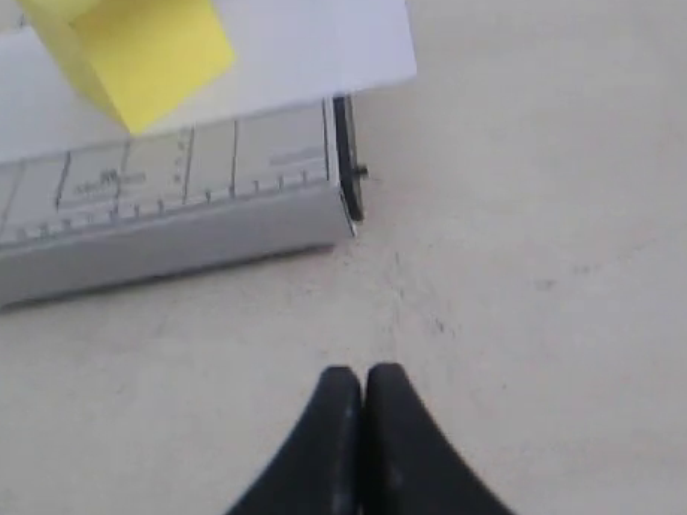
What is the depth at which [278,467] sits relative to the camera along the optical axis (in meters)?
0.086

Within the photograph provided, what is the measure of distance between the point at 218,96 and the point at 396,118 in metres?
0.084

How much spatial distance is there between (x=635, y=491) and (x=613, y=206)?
11.3 cm

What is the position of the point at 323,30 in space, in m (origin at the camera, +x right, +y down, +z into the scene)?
(-0.010, -0.108, 0.345)

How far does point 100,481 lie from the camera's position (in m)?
0.272

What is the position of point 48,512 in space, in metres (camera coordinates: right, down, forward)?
(-0.103, 0.089, 0.269)

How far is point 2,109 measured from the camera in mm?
367

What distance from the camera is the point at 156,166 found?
0.312 m

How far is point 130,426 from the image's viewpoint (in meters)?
0.283

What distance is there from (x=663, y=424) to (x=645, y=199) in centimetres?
9.5

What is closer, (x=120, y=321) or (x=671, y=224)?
(x=671, y=224)

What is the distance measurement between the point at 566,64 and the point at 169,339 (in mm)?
221

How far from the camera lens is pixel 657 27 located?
346 millimetres

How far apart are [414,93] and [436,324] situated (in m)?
0.134

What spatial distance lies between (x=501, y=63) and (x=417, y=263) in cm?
12.5

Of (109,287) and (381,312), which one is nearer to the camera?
(381,312)

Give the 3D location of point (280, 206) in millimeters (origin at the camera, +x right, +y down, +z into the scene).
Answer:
(-25, -20, 289)

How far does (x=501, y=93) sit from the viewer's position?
345 mm

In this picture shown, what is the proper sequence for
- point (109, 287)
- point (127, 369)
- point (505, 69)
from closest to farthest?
point (127, 369)
point (109, 287)
point (505, 69)

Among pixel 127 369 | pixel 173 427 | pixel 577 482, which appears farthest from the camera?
pixel 127 369

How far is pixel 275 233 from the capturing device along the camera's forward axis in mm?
300

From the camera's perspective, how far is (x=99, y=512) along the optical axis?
0.265 metres

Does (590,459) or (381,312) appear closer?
(590,459)
